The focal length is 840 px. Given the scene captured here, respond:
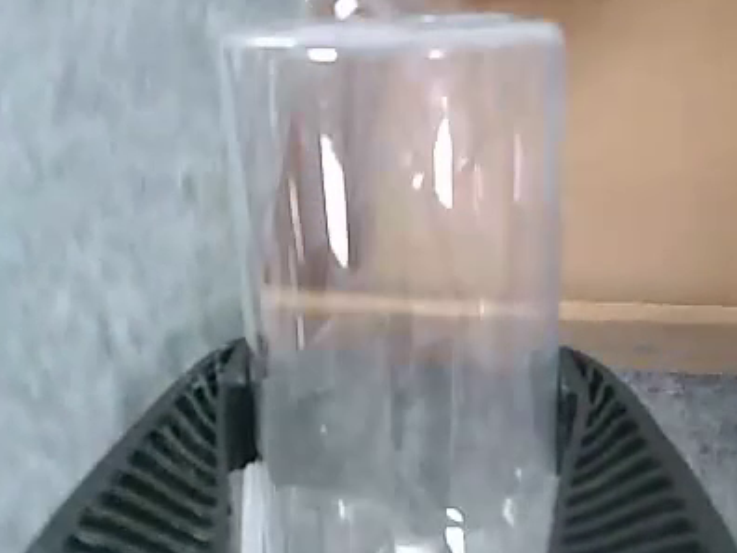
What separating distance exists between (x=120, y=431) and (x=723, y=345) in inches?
8.68

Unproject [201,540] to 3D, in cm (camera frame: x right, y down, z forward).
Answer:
(-1.8, 2.9, 9.5)

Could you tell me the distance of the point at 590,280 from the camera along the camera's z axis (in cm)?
28.8

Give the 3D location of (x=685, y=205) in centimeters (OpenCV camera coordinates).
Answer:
(11.1, -2.5, 28.6)

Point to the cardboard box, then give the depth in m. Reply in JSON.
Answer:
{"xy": [667, 136], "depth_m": 0.299}

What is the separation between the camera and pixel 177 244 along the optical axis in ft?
1.18

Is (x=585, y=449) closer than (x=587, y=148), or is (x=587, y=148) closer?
(x=585, y=449)

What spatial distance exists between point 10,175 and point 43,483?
0.15m

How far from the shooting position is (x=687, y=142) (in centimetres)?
29.5

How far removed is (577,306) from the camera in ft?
0.76

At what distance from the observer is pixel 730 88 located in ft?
0.97

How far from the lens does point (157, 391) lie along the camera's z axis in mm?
333

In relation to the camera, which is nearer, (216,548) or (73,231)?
(216,548)

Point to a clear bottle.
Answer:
[397, 324]

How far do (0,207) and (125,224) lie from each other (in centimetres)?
7.2

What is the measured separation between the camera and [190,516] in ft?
0.32

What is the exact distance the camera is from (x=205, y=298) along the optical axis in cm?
34.3

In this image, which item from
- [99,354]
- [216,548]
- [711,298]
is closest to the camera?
[216,548]

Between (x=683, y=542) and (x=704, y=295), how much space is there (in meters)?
0.20
